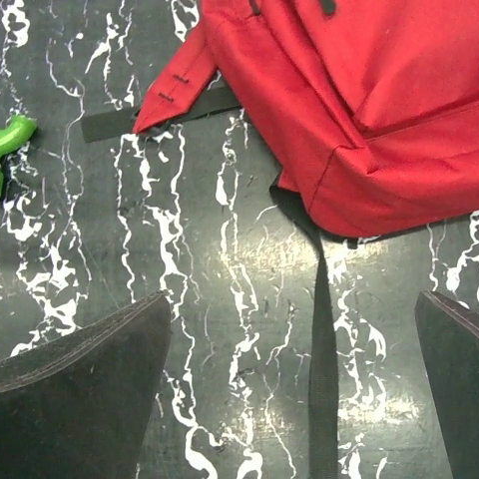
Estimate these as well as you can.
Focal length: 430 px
Q1. what's the side-to-side gap from the fingers to the red fabric at pixel column 432, row 107
A1. Right by 10.4 centimetres

Q2. Advance the TCP 40 centimetres along its approach direction: would it remain short of the red fabric at pixel column 432, row 107?
A2. No

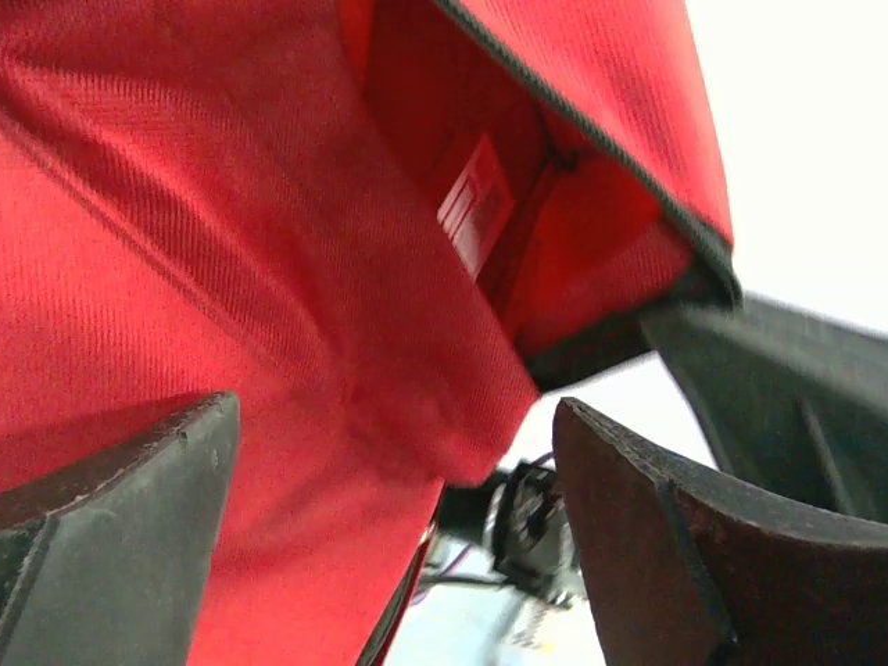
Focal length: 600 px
Q3. what's the side-to-side gap from the fingers to the red fabric at pixel column 133, row 235
A3. Left by 5.5 centimetres

Q4. Advance the TCP 3.3 centimetres along its approach direction: would it remain short of the red fabric at pixel column 133, row 235?
A4. No

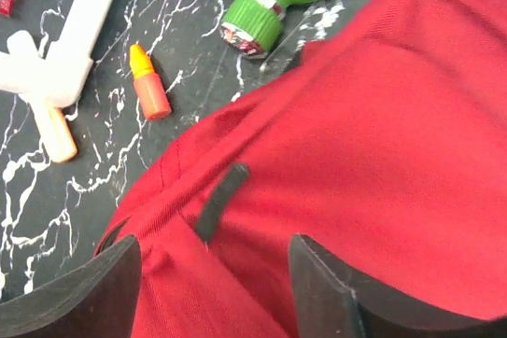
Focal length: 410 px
Q5. what's the side-to-side gap from the fingers to the orange-capped pen at pixel column 155, row 105
A5. Left by 4.5 centimetres

Q6. Advance the TCP 9 centimetres along its approach direction: would it remain short of the orange-capped pen at pixel column 155, row 105?
A6. Yes

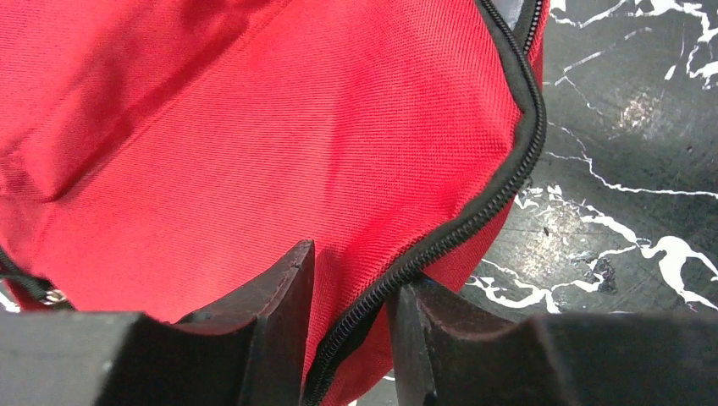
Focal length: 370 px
Q7. what's the side-to-side gap from the fingers to the red bag at pixel column 228, row 128
A7. Left by 6.2 centimetres

Q8. Advance the TCP 10 centimetres along its approach direction: would it remain short of the red bag at pixel column 228, row 128?
A8. No

